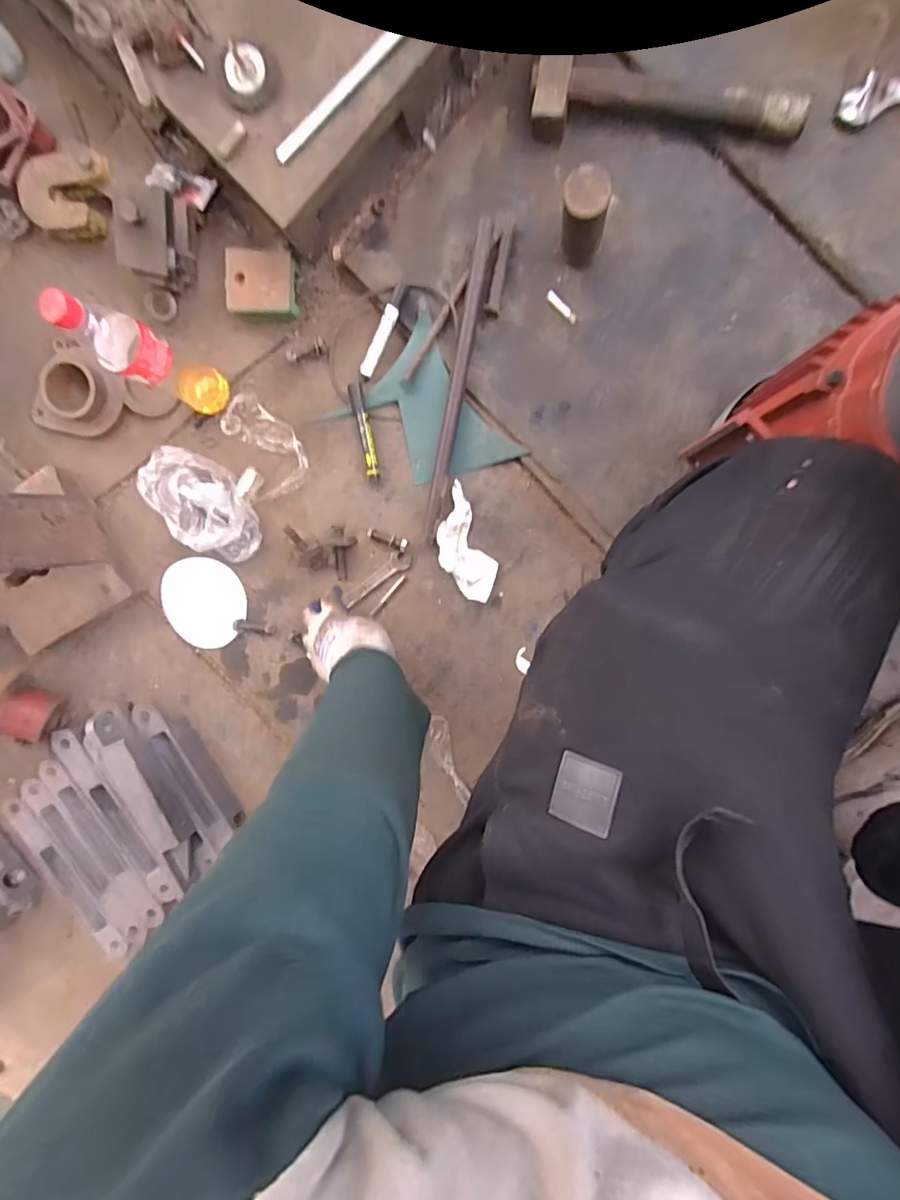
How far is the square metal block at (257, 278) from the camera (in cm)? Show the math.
Edge pixels: (224, 282), (295, 282)
Physical span across the view ≈ 9.2 cm
Apparent span = 295 - 224 = 71 px
Focal length ≈ 530 px
Depth = focal length · physical span / apparent span = 530 · 9.2 / 71 = 68.7 cm
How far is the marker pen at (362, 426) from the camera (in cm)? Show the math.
Edge pixels: (353, 381), (377, 483)
Physical span across the view ≈ 14.2 cm
Apparent span = √((377 - 353)² + (483 - 381)²) = 105 px
Depth = focal length · physical span / apparent span = 530 · 14.2 / 105 = 71.7 cm
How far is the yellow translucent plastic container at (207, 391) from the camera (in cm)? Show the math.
Edge pixels: (177, 391), (231, 391)
Physical span across the view ≈ 7.3 cm
Apparent span = 231 - 177 = 54 px
Depth = focal length · physical span / apparent span = 530 · 7.3 / 54 = 71.6 cm
